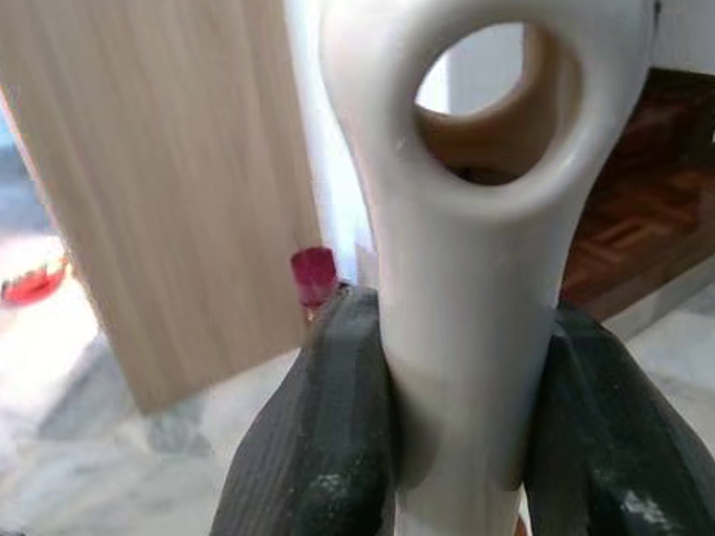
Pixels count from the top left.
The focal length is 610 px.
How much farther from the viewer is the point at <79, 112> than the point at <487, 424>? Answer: 0.903 metres
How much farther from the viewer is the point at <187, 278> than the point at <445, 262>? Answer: 1.130 metres
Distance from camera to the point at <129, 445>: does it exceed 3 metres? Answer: No
